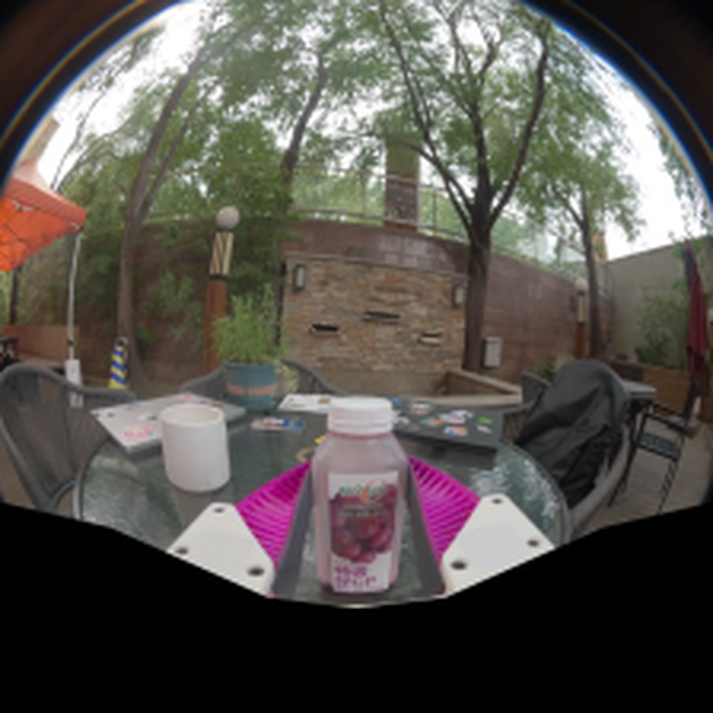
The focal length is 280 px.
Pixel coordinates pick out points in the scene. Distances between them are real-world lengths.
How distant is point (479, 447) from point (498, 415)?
0.225 metres

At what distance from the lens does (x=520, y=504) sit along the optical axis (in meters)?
0.282

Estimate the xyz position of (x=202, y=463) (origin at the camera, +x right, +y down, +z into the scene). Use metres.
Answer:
(-0.188, 0.131, 0.278)

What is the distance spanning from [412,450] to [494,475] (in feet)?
0.527

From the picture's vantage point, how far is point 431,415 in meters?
0.638

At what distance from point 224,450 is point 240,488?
0.054 metres

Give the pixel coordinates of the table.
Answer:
[128,494]

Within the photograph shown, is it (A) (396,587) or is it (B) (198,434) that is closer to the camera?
(A) (396,587)

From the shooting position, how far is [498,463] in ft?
1.392

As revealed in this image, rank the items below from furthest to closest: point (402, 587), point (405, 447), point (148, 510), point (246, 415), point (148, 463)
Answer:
point (246, 415) > point (405, 447) > point (148, 463) > point (148, 510) > point (402, 587)

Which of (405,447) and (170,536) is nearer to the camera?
(170,536)

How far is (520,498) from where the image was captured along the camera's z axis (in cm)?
30.0

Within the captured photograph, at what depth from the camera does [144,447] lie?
32.6 cm

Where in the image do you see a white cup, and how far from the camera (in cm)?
(195, 444), 27.5 cm

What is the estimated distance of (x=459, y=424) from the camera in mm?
573

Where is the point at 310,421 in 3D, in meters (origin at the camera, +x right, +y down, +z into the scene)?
(-0.108, 0.151, 0.610)

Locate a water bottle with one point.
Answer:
(361, 498)

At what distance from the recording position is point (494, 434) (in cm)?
51.3

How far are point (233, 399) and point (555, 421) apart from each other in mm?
817

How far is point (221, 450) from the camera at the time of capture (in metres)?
0.304
